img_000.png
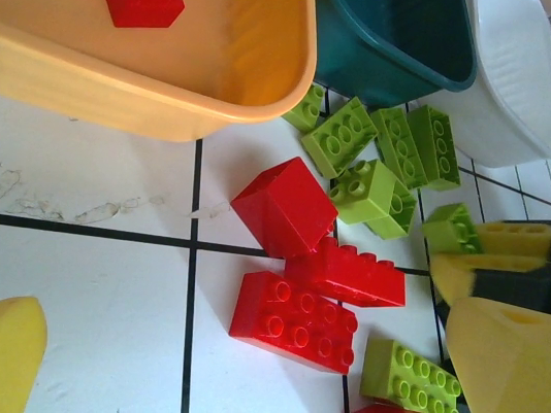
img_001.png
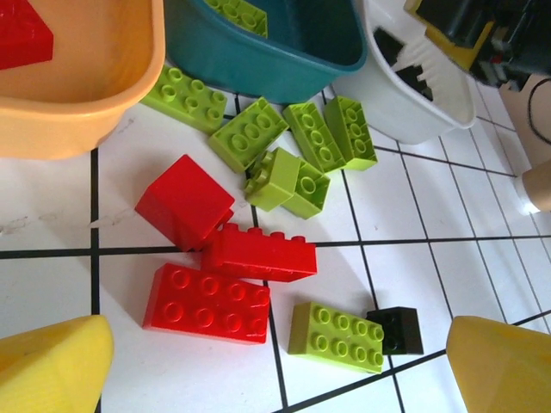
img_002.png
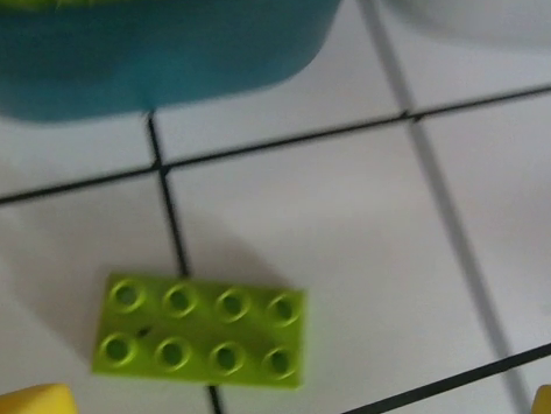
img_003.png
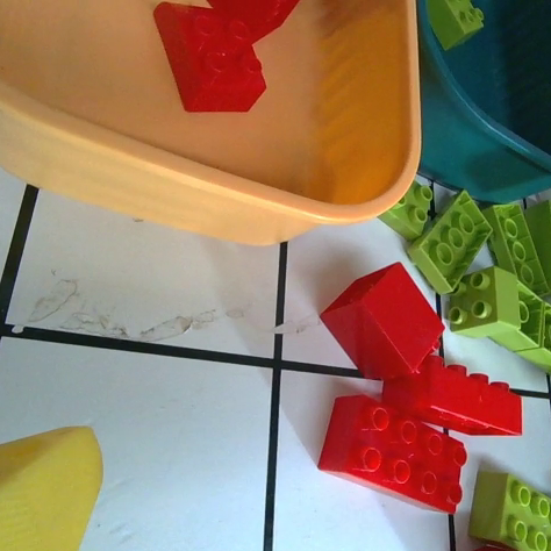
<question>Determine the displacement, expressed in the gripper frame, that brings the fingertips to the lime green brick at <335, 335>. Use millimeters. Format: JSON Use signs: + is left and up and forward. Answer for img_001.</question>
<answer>{"left_mm": -37, "up_mm": -95, "forward_mm": 87}</answer>
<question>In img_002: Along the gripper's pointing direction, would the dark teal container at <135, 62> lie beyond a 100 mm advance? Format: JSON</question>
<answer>{"result": false}</answer>
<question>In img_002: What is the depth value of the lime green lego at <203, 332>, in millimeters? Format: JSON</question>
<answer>{"result_mm": 140}</answer>
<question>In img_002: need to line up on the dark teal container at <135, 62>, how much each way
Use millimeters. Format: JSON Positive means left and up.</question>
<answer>{"left_mm": 47, "up_mm": 60}</answer>
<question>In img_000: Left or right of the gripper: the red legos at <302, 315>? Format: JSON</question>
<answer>{"result": "right"}</answer>
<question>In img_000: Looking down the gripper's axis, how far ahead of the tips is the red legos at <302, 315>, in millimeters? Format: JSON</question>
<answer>{"result_mm": 77}</answer>
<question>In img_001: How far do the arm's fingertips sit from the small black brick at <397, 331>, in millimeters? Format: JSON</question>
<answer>{"result_mm": 171}</answer>
